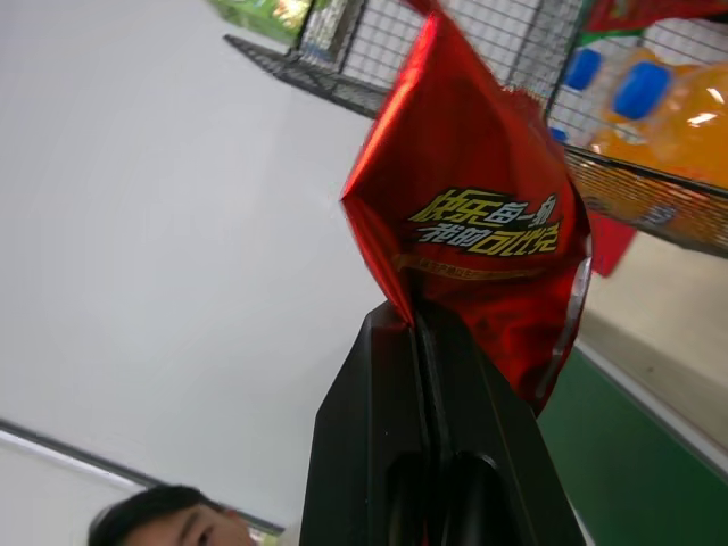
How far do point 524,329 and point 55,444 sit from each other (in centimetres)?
120.8

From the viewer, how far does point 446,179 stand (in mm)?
75

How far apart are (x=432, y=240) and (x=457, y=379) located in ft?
0.093

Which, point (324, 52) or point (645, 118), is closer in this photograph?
point (645, 118)

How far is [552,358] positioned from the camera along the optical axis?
0.122 m

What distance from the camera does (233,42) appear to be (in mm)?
291

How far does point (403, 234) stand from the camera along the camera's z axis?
0.270 feet

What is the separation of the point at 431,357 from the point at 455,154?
0.033m

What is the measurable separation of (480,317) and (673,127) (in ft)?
0.674

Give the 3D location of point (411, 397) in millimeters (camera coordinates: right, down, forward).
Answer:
(7, 18, 66)

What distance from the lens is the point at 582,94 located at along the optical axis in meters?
0.335

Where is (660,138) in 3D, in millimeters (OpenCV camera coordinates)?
(163, -76, 246)

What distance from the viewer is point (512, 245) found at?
95 mm

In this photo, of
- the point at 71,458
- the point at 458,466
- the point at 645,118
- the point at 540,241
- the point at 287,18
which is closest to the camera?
the point at 458,466

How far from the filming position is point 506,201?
8.4cm

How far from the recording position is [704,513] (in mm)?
202

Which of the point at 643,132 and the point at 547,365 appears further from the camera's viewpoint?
the point at 643,132

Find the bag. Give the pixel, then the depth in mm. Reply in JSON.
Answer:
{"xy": [478, 229], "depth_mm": 87}
